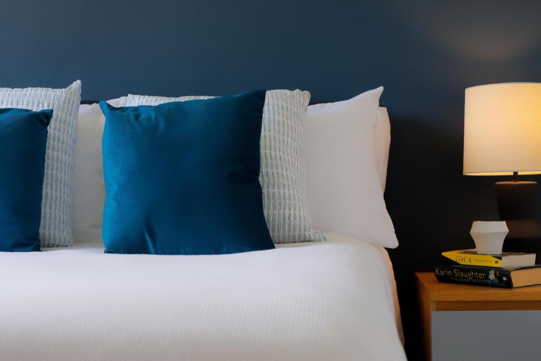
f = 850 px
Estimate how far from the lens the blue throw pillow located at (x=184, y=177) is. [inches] 87.5 in.
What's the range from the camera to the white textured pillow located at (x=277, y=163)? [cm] 241.1 cm.
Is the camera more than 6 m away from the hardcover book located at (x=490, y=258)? No.
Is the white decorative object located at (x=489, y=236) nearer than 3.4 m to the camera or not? Yes.
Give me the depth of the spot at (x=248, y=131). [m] 2.303 m.
